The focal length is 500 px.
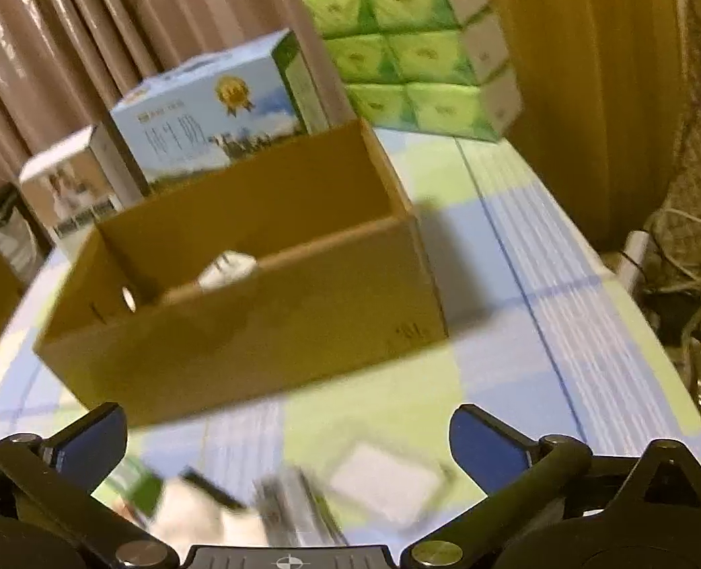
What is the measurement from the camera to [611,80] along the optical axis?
2.514 ft

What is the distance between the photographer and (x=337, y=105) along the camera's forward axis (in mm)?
1184

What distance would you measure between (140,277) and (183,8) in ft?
3.777

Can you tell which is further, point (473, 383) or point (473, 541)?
point (473, 383)

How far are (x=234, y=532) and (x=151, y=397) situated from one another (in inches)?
6.46

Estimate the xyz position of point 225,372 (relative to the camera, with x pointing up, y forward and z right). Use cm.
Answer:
(-7.3, 40.7, -10.3)

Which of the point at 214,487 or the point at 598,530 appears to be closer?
the point at 598,530

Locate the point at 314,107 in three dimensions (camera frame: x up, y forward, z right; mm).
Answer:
(253, 694, -48)

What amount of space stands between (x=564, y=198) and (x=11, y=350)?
3.250 ft

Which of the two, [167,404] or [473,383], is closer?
[473,383]

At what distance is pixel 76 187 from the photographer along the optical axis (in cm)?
66.5

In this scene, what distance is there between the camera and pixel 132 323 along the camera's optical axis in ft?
1.180

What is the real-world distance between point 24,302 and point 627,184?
114.6cm

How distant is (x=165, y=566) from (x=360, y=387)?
368mm

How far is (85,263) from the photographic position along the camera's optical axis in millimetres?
484

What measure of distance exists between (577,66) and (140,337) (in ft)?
2.588

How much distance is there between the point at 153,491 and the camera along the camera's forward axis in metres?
0.335

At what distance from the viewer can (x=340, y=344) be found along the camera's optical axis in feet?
1.328

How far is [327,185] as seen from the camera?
547 millimetres

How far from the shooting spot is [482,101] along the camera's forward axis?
1.981ft

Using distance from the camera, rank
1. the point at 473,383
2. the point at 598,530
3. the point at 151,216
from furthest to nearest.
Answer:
the point at 151,216 > the point at 473,383 > the point at 598,530

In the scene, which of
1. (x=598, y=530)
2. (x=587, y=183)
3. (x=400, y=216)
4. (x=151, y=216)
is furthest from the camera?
(x=587, y=183)

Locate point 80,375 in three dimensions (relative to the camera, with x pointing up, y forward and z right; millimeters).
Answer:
(-80, 390, -233)
